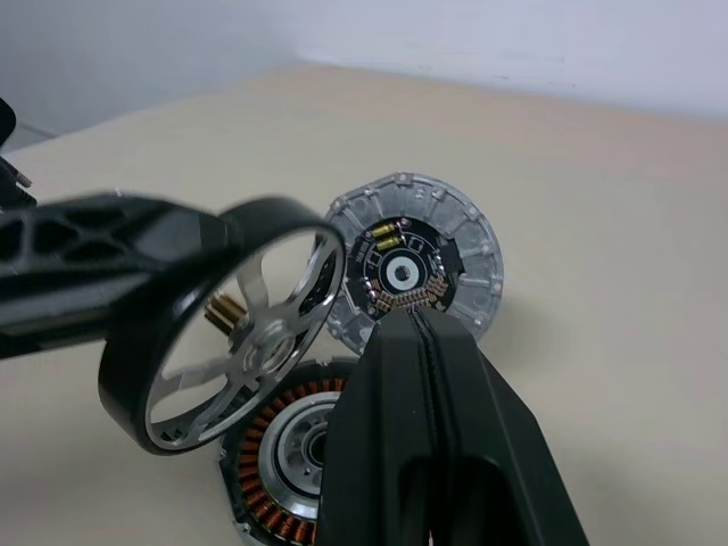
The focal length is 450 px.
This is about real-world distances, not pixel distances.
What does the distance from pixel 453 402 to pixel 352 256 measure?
157mm

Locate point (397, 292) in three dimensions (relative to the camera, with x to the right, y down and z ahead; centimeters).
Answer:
(1.8, 1.0, 21.4)

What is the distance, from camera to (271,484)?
0.18 metres

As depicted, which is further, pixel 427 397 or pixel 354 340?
pixel 354 340

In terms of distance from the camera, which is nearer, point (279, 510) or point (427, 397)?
point (427, 397)

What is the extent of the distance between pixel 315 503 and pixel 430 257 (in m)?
0.11

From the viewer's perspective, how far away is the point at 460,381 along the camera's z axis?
0.07 m

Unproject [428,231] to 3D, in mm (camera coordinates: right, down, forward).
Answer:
(31, -19, 204)

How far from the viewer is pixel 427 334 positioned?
7.8 centimetres

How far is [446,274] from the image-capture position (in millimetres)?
204

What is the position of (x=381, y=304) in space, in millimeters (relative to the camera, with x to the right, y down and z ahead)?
(10, 15, 217)

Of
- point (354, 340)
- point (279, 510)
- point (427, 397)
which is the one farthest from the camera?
point (354, 340)

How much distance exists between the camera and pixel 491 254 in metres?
0.19

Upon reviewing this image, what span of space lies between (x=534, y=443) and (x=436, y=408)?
0.047ft

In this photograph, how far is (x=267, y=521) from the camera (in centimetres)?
16.8

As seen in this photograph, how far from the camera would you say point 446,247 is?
0.20m

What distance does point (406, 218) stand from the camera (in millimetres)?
206

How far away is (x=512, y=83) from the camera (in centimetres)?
63.0

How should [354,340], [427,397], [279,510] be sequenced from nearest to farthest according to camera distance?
[427,397] → [279,510] → [354,340]

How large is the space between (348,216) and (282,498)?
124mm

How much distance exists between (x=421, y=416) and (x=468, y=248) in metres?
0.14

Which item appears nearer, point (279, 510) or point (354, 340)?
point (279, 510)

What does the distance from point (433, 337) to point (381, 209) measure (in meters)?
0.14
